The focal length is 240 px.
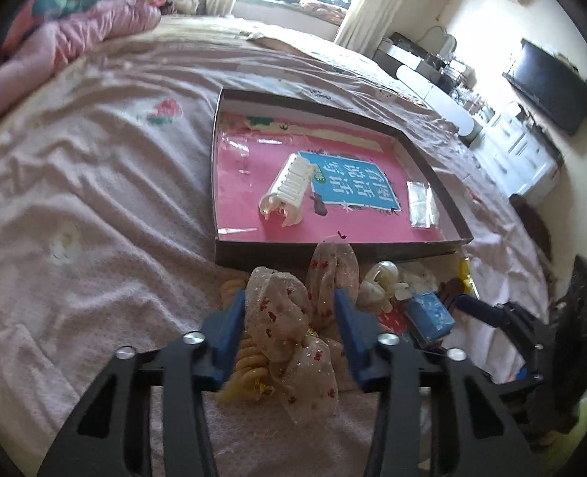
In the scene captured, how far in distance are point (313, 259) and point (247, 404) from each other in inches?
3.79

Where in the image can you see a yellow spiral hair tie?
(248, 361)

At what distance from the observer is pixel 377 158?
32.7cm

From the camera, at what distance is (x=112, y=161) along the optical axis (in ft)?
0.56

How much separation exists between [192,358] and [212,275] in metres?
0.08

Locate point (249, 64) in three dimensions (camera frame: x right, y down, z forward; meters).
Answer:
(-0.092, -0.370, 0.398)

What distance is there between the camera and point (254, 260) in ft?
0.49

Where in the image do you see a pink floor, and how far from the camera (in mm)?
[228, 207], 189 mm

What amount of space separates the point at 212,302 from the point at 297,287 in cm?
5.5

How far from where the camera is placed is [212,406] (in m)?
0.10

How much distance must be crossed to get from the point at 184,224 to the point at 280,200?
0.242 feet

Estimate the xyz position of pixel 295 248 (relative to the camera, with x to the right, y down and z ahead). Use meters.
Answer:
(0.001, 0.006, 0.148)

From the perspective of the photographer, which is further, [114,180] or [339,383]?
[114,180]

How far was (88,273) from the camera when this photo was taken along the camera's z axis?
0.363ft

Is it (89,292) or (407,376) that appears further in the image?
(89,292)

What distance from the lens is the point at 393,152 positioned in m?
0.36

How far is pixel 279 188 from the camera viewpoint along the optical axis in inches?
6.54

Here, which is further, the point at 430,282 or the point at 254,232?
the point at 430,282

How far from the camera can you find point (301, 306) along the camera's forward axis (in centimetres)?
12.3
